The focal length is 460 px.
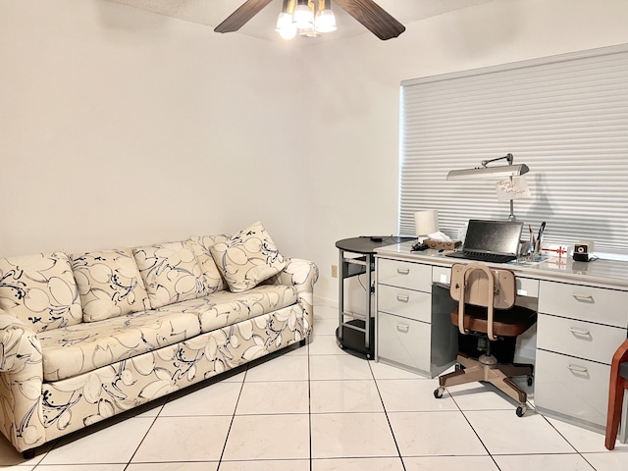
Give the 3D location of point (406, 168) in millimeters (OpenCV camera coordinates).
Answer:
(750, -544, 3750)

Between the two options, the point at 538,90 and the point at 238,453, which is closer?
the point at 238,453

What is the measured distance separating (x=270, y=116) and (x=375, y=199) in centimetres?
123

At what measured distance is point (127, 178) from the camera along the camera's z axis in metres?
3.28

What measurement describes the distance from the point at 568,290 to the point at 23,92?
3.26 m

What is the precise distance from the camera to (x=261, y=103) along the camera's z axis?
13.5 feet

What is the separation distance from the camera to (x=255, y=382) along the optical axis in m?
2.95

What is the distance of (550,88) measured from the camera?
2.96 m

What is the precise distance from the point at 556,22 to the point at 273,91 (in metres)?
2.30

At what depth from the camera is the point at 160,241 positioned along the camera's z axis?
351 cm

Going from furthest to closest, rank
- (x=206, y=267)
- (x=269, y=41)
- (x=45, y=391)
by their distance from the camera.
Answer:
(x=269, y=41) → (x=206, y=267) → (x=45, y=391)

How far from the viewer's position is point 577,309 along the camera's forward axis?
2322mm

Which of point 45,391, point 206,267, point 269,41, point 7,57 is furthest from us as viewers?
point 269,41

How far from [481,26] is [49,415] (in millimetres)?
3460

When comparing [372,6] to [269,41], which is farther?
[269,41]

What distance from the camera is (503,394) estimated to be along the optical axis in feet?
8.93

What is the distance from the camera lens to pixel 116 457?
7.16 feet

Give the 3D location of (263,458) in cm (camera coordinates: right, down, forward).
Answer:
(-23, 104, 215)

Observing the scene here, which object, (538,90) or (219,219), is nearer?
(538,90)

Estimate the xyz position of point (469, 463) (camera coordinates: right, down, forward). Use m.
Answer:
(0.70, 1.03, 2.10)

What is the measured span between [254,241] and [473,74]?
1.99 m

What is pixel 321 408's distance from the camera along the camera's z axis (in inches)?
102

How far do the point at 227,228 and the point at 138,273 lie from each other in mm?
1047
